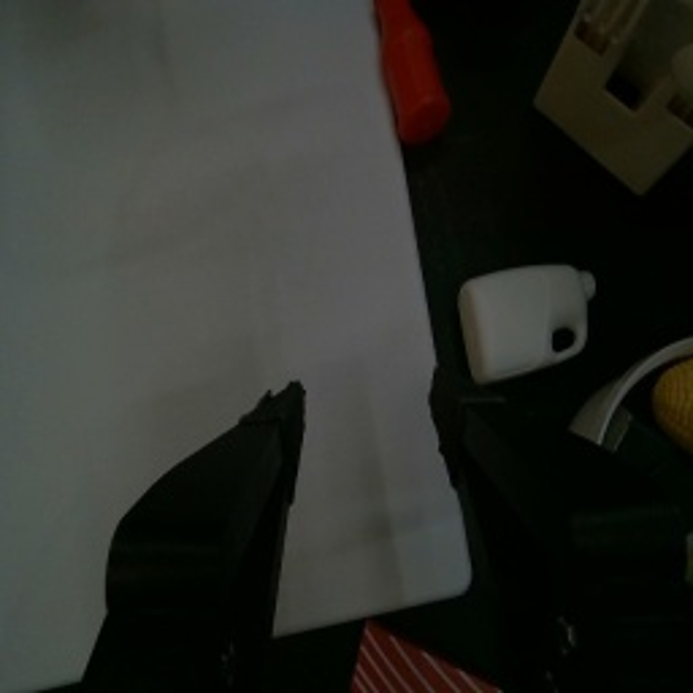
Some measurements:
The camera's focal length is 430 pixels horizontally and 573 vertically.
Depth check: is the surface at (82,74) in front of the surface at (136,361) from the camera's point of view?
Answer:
No.
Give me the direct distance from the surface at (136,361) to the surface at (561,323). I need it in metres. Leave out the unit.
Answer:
0.229
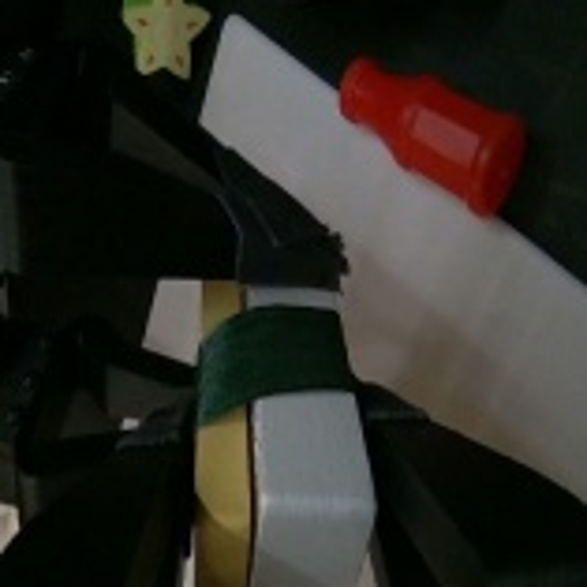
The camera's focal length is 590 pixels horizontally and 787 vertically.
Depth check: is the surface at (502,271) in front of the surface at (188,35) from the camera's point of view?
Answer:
Yes.
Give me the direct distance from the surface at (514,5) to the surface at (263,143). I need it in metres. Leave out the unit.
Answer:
0.130
